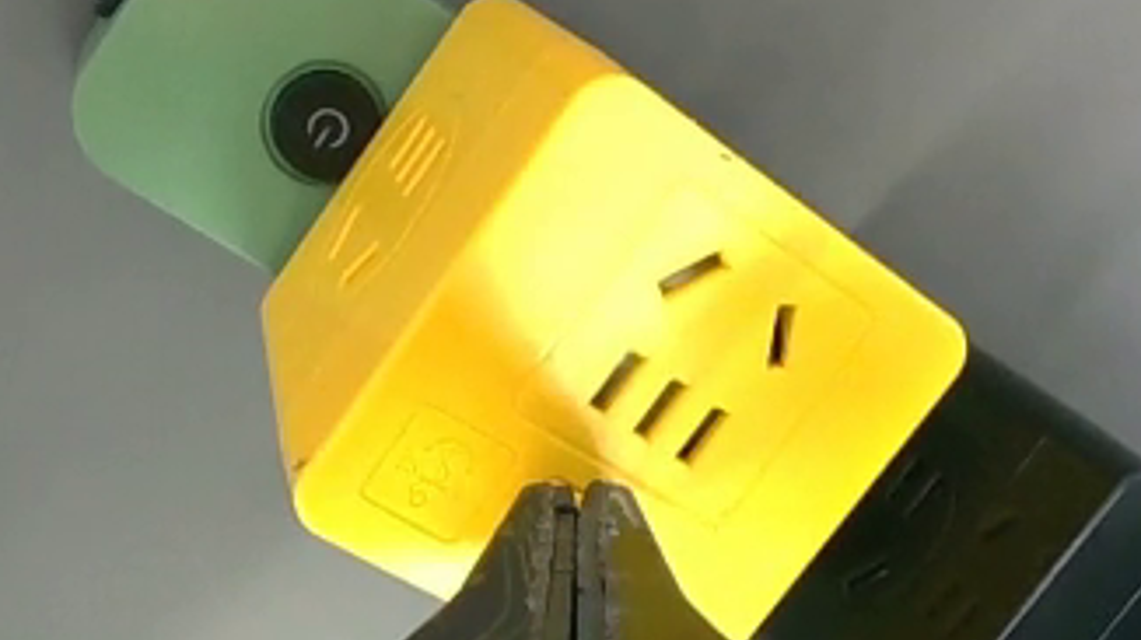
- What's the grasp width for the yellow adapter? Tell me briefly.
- 3.0 inches or so.
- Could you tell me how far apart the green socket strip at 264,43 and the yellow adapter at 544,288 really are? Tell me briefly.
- roughly 2.7 inches
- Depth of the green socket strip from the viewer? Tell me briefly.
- Maybe 7.3 inches.
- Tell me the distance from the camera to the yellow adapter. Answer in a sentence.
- It's 5.6 inches away.
